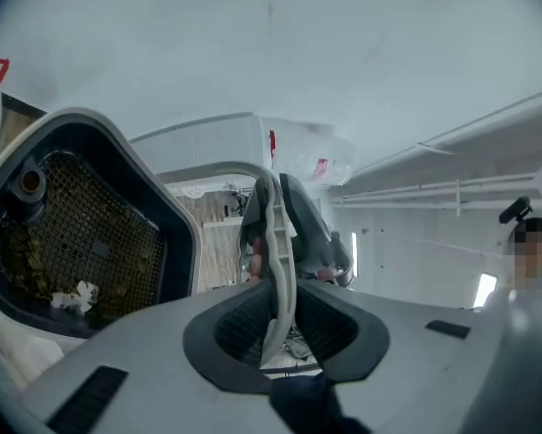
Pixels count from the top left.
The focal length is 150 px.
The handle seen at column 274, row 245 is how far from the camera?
Estimated at 0.110 metres.
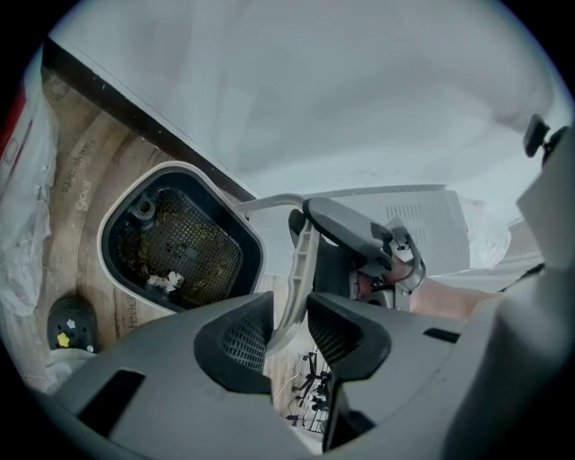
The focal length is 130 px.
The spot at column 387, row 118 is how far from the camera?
Estimated at 0.177 metres.
